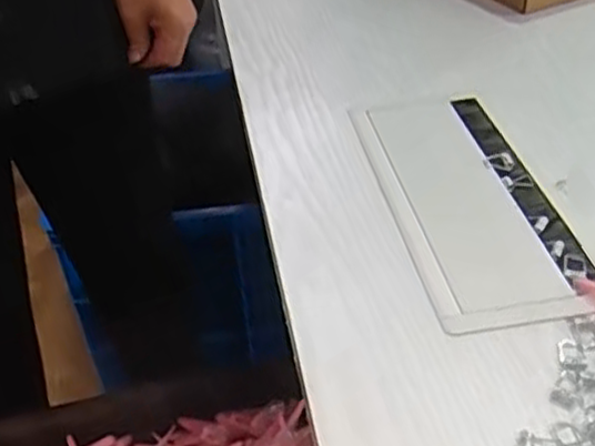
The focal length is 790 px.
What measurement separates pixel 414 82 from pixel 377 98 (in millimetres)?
48

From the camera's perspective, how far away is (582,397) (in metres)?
0.442

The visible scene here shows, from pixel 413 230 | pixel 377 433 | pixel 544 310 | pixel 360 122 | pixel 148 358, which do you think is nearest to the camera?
pixel 377 433

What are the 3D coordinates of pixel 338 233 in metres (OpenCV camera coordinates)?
(0.029, 0.008, 0.570)

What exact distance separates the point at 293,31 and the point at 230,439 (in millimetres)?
448

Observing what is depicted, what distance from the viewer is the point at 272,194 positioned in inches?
24.05

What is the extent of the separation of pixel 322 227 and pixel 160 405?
0.413 metres

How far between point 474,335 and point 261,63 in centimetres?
39.9

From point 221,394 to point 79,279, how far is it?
1.138 feet

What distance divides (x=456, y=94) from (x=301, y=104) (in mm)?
143

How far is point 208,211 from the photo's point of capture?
44.30 inches

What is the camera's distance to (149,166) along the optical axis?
101.1 centimetres

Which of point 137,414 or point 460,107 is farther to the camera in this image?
point 137,414

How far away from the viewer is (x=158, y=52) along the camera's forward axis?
704 millimetres

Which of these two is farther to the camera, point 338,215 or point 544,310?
point 338,215

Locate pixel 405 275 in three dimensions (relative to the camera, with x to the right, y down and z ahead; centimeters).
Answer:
(7.4, 3.6, 53.4)

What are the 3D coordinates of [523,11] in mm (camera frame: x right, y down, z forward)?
(244, -229, 848)

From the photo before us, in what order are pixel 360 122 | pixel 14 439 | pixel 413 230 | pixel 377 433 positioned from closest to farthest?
pixel 377 433 → pixel 413 230 → pixel 360 122 → pixel 14 439

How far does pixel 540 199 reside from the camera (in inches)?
23.16

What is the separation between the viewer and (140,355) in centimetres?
128.3

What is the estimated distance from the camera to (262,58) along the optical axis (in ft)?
2.594

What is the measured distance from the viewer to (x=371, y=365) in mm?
474

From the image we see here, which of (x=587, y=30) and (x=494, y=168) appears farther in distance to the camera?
(x=587, y=30)
